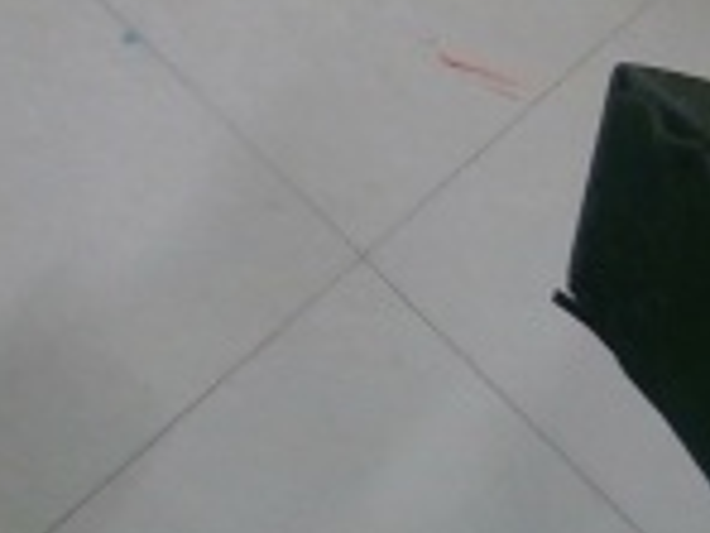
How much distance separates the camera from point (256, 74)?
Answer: Close to 7 inches.
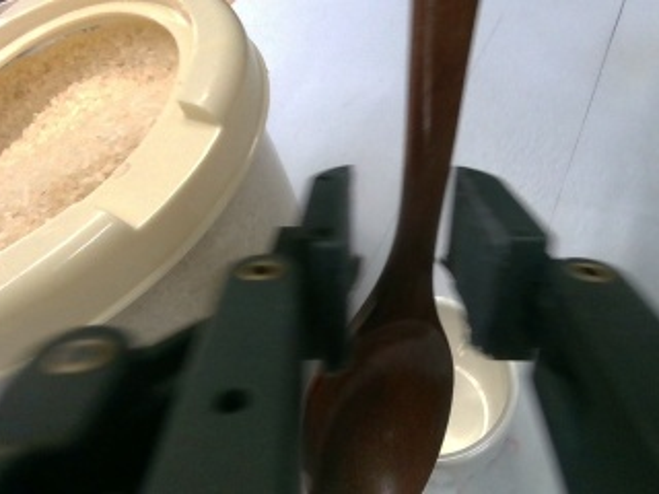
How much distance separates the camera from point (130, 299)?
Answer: Close to 5 inches.
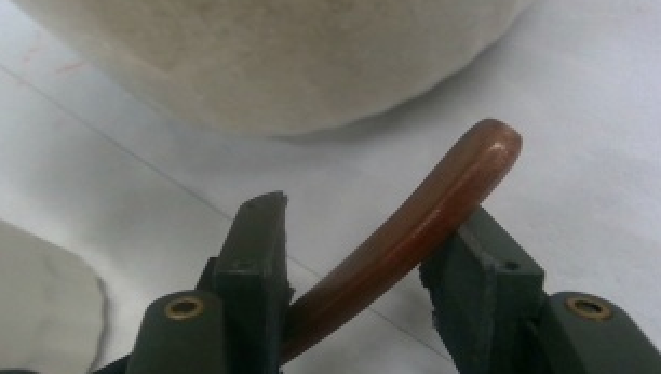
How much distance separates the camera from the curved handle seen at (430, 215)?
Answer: Close to 3 inches.
